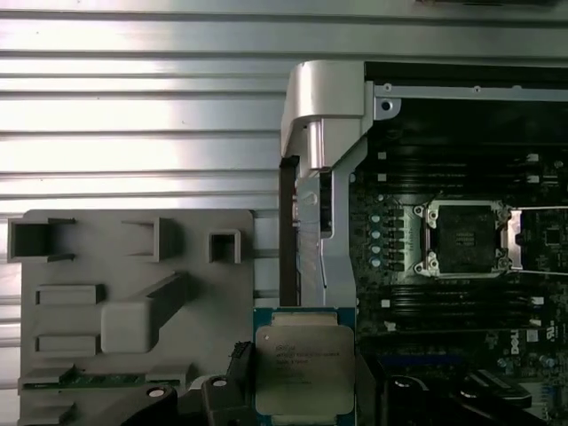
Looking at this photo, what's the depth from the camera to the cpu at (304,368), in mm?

150 mm.

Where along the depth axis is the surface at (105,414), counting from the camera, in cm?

9.0 cm.

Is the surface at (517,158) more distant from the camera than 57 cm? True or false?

False.

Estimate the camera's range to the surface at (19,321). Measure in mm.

335 mm.

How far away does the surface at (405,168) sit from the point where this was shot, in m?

0.338 m.

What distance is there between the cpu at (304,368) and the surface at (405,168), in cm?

24.4 cm.

